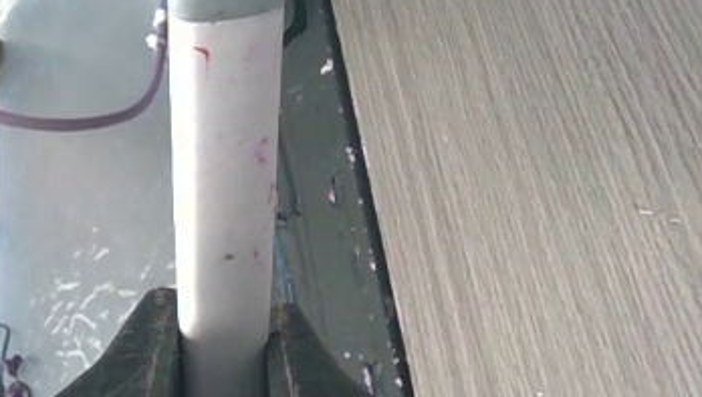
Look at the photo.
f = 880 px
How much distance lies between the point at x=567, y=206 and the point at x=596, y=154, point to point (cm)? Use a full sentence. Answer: The point at x=567, y=206 and the point at x=596, y=154 sit about 2.1 cm from each other.
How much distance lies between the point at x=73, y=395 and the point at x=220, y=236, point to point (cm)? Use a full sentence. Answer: The point at x=73, y=395 and the point at x=220, y=236 sit about 2.7 cm from each other.
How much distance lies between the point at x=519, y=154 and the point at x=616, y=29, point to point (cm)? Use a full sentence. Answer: The point at x=519, y=154 and the point at x=616, y=29 sit about 5.6 cm from each other.
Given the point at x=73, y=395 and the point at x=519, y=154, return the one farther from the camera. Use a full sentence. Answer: Between the point at x=519, y=154 and the point at x=73, y=395, the one that lies farther from the camera is the point at x=519, y=154.
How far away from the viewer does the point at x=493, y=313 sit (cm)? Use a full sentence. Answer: The depth of the point at x=493, y=313 is 33.8 cm.
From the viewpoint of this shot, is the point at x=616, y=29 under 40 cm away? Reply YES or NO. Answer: YES
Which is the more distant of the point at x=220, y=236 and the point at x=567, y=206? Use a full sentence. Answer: Seen from the camera, of the point at x=220, y=236 and the point at x=567, y=206 the further one is the point at x=567, y=206.
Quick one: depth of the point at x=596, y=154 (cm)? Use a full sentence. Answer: The depth of the point at x=596, y=154 is 31.9 cm.
